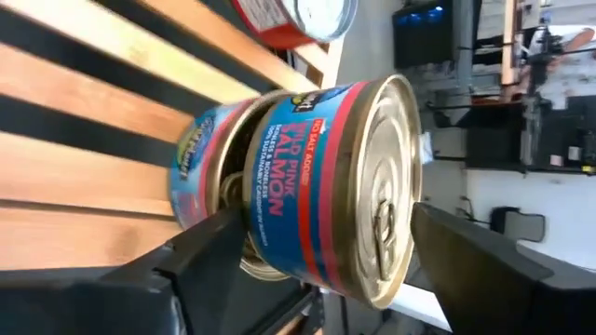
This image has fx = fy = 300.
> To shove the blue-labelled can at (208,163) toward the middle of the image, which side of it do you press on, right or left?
left
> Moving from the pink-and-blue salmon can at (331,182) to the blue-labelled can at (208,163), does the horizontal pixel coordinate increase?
no
